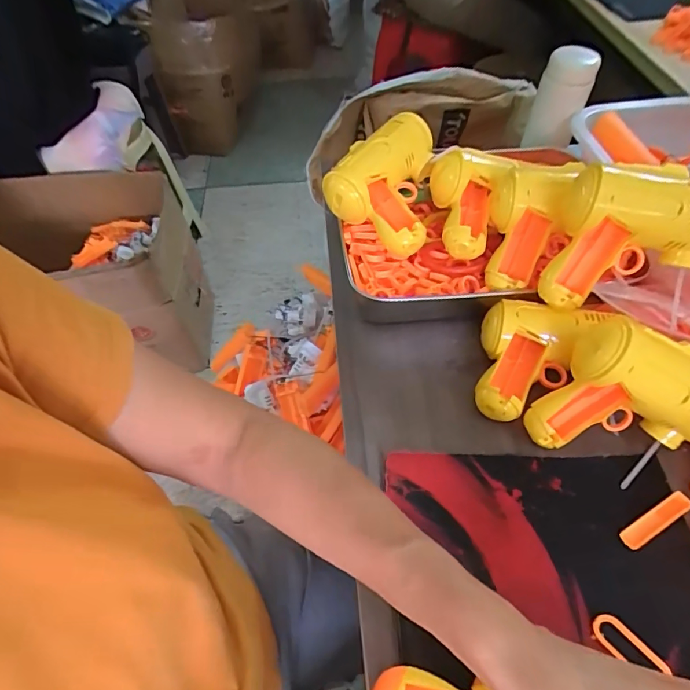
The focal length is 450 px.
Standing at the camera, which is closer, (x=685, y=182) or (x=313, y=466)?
(x=313, y=466)

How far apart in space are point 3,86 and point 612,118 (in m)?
1.29

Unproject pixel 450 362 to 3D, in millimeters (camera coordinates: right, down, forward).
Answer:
(106, 20, 454)

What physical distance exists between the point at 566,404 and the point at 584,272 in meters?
0.12

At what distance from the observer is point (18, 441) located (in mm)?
172

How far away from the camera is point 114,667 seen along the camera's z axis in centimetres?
19.0

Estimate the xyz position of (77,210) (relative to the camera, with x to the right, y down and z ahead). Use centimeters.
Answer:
(-74.5, -37.0, 128.3)

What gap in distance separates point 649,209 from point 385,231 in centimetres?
21.8

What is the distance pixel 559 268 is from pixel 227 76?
2.06m

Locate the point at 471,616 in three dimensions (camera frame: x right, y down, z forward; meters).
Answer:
(0.058, 0.124, 0.196)

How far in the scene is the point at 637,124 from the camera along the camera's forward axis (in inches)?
24.12

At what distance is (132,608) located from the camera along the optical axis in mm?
203

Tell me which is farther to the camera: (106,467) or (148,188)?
(148,188)

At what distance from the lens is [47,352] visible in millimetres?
190

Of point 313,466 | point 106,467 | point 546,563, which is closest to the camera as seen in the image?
point 106,467

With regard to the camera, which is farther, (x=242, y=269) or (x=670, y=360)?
(x=242, y=269)

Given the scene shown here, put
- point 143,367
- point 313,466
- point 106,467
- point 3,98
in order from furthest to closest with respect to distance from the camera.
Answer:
point 3,98, point 313,466, point 143,367, point 106,467

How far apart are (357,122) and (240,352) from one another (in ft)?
1.94

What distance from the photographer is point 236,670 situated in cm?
29.2

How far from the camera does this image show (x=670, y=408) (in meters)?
0.35

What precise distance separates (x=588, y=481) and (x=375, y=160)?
14.18 inches

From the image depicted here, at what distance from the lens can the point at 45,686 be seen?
16.3 centimetres

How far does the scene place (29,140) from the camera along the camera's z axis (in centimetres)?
118.5
